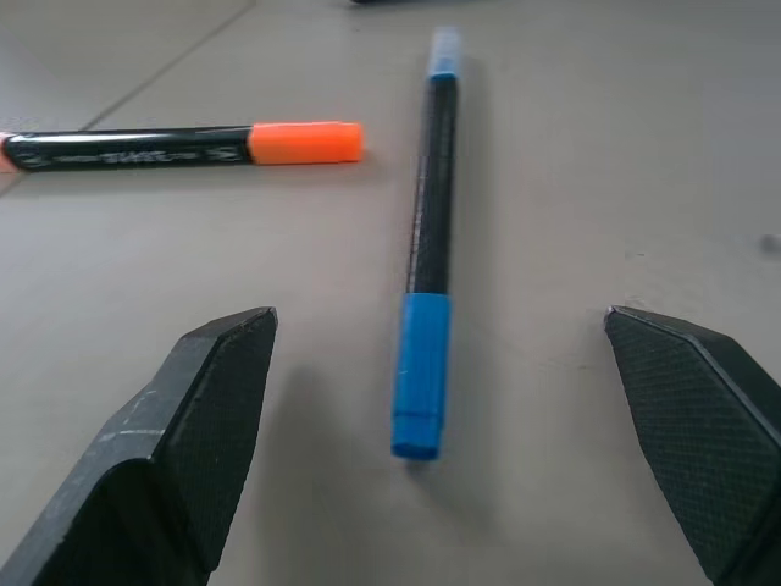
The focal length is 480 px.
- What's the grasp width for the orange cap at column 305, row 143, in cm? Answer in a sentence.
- To grasp the orange cap at column 305, row 143, the gripper must open about 1.2 cm.
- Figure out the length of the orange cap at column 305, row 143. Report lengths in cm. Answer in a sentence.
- The longest visible dimension of the orange cap at column 305, row 143 is 3.6 cm.
